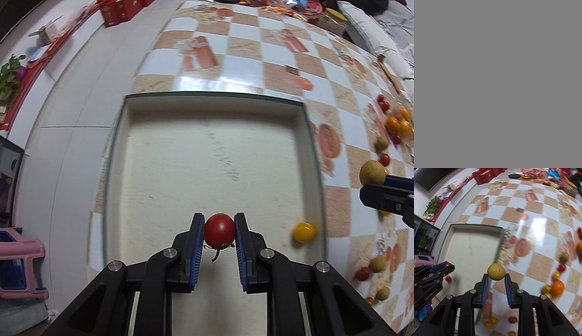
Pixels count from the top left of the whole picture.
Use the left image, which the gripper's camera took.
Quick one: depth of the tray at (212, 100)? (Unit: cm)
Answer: roughly 19.3 centimeters
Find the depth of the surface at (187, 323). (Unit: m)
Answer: roughly 0.140 meters
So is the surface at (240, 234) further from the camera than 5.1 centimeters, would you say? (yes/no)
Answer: yes
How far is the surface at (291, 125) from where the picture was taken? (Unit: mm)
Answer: roughly 209 millimeters
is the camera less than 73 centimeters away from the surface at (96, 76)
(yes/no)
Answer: no
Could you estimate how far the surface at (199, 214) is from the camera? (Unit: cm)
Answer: roughly 11.9 centimeters
